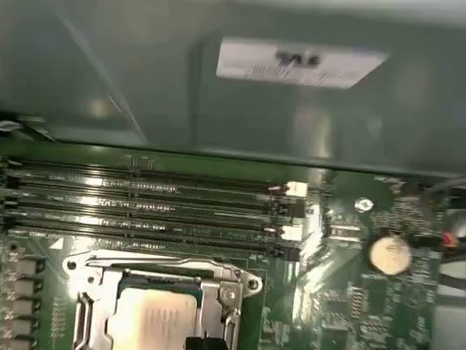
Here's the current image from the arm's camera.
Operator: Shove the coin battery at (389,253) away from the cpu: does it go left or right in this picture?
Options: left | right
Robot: right
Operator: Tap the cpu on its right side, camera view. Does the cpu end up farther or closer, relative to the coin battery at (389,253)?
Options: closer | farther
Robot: farther
